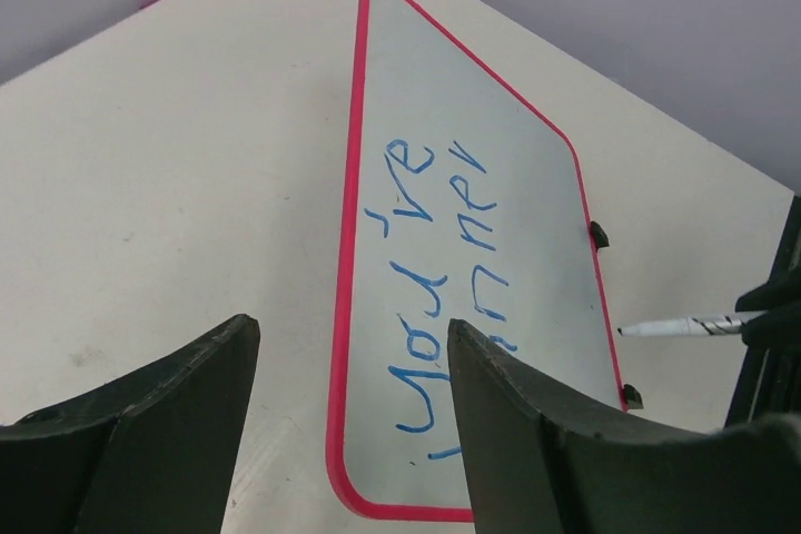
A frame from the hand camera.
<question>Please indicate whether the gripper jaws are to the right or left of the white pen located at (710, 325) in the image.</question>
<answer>Left</answer>
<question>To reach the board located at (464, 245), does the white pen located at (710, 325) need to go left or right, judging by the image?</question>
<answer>Left</answer>
